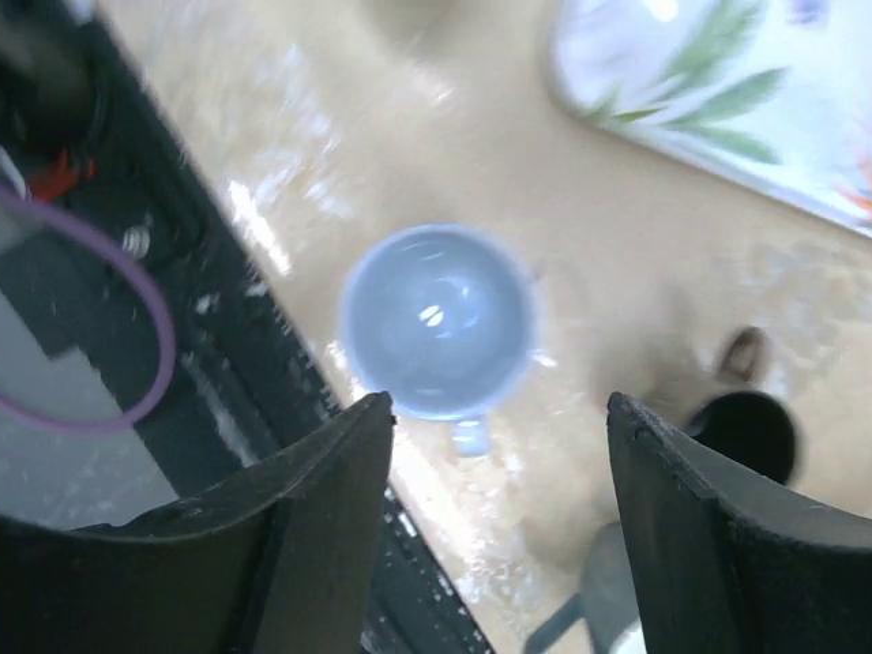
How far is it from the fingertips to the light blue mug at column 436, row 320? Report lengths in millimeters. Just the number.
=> 179
